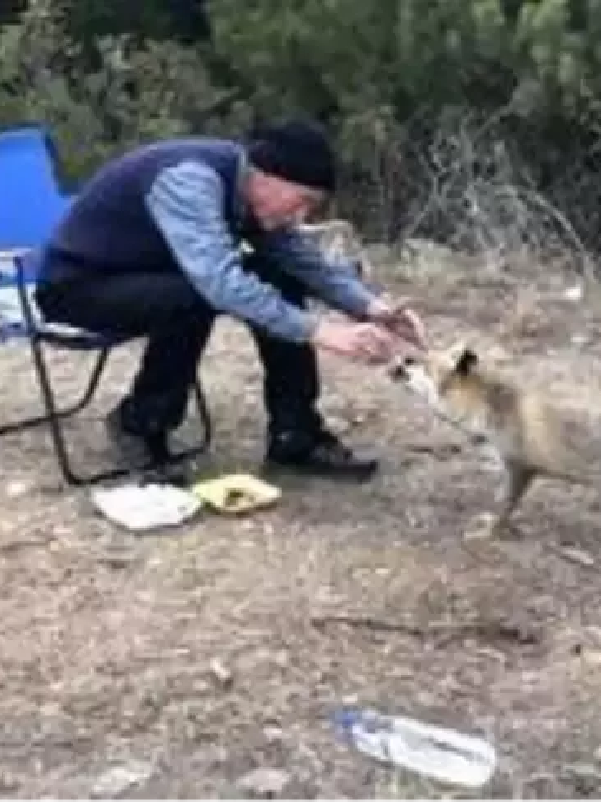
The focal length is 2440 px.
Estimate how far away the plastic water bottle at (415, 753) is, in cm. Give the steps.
Edges: (334, 719), (497, 767)
Actual size: about 31.2 cm
Size in the image = sqrt((497 - 334)^2 + (767 - 719)^2) = 170 px
Distance from the camera = focal length * actual size / size in the image = 2440 * 31.2 / 170 = 447.8 cm
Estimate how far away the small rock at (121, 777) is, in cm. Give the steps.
Edges: (90, 791), (151, 766)
Actual size: about 11.6 cm
Size in the image = sqrt((151 - 90)^2 + (791 - 766)^2) = 66 px
Distance from the camera = focal length * actual size / size in the image = 2440 * 11.6 / 66 = 428.8 cm
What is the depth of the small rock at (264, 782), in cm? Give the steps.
Edges: (243, 775), (285, 788)
Actual size: about 7.9 cm
Size in the image = sqrt((285 - 243)^2 + (788 - 775)^2) = 44 px
Distance from the camera = focal length * actual size / size in the image = 2440 * 7.9 / 44 = 438.1 cm
